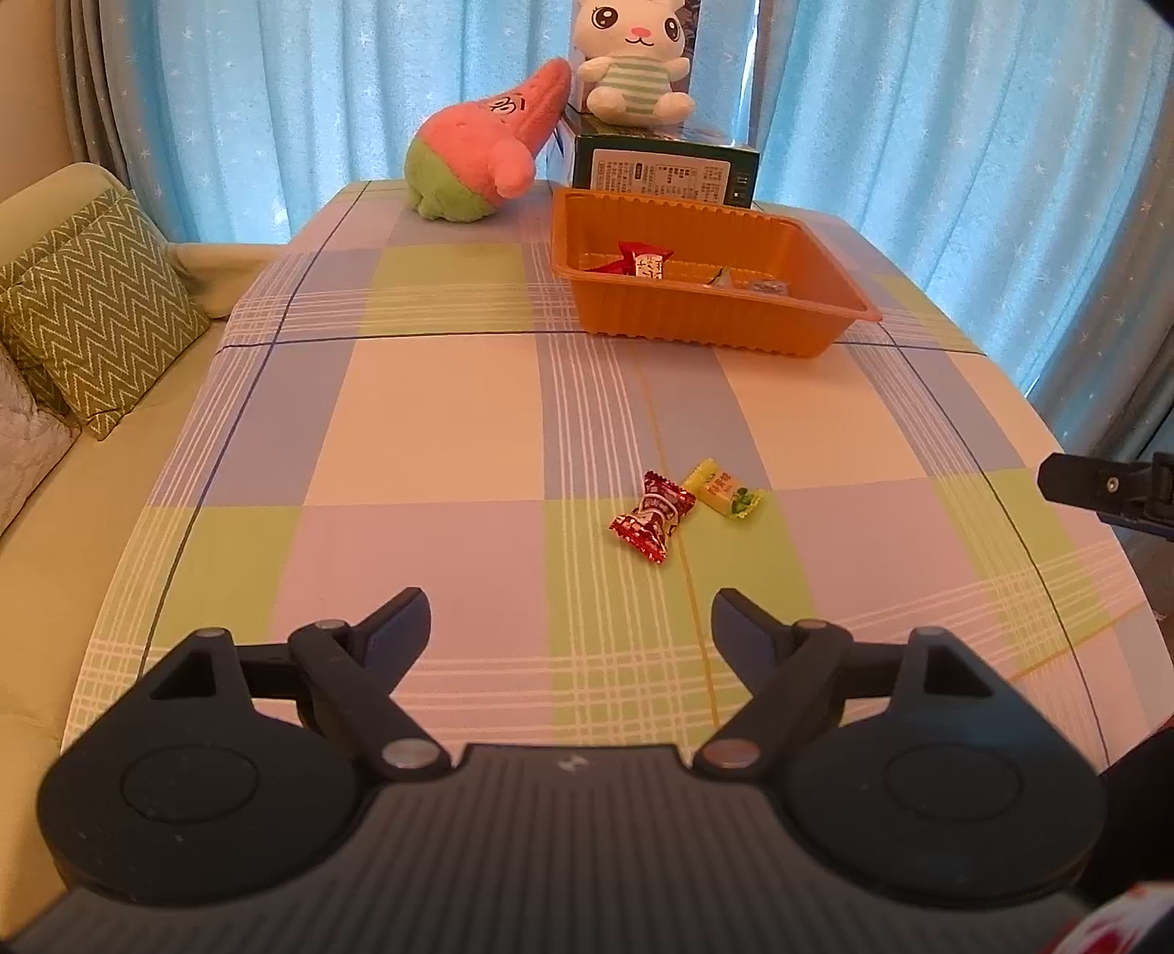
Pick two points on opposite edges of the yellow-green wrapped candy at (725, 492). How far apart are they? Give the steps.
Physical size ≈ 4.6 cm
Edges: (691, 471), (754, 511)
Apparent size = √((754 − 691)² + (511 − 471)²) = 75 px
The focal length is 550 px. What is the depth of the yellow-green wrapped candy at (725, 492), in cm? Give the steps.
Distance = focal length × physical size ÷ apparent size = 550 × 4.6 ÷ 75 = 33.7 cm
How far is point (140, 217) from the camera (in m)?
0.775
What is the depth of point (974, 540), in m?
0.316
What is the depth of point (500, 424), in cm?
35.8
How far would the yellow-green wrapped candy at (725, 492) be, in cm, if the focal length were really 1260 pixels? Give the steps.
Distance = focal length × physical size ÷ apparent size = 1260 × 4.6 ÷ 75 = 77.3 cm
